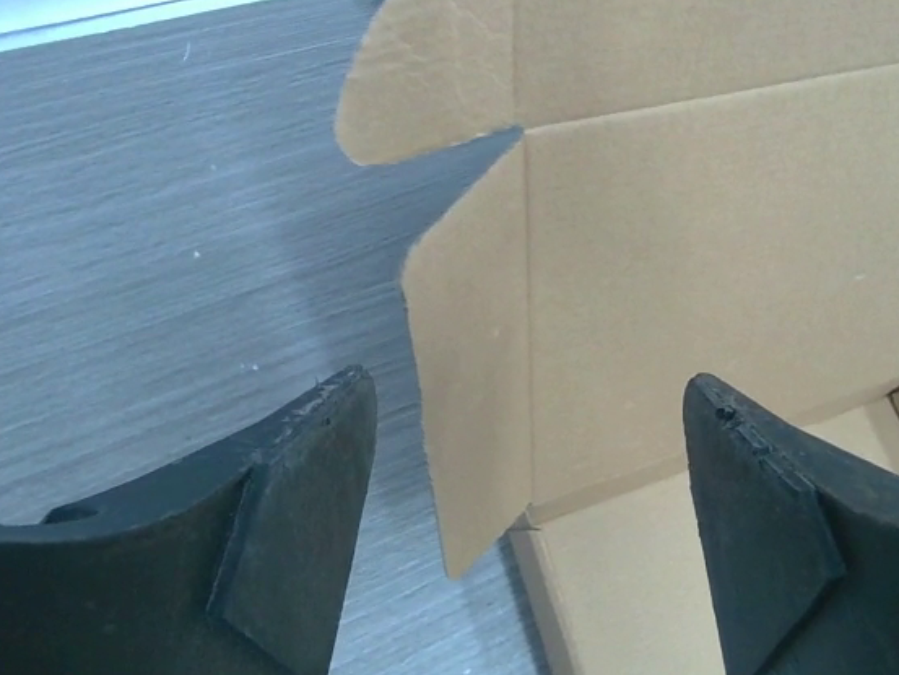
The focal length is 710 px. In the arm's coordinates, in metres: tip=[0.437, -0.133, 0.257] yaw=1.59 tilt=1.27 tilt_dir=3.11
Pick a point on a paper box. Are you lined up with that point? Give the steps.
Paper box: pixel (838, 184)
Going straight down, the gripper lands at: (474, 463)
Offset right in the image: about 0.129 m
Offset up in the image: about 0.102 m
Image right, in the arm's axes = (cos(yaw), sin(yaw)) = (cos(1.59), sin(1.59)) = (-0.019, 1.000)
Image up, in the arm's axes = (-sin(yaw), cos(yaw)) = (-1.000, -0.019)
Move = offset right * image right + offset up * image up = 0.129 * (-0.019, 1.000) + 0.102 * (-1.000, -0.019) = (-0.104, 0.127) m
Target = tip + move = (0.437, -0.133) + (-0.104, 0.127) = (0.333, -0.006) m
Length of the move = sqrt((-0.104)^2 + 0.127^2) = 0.164 m
Lined up (within 0.02 m)? 0.164 >= 0.02, so no
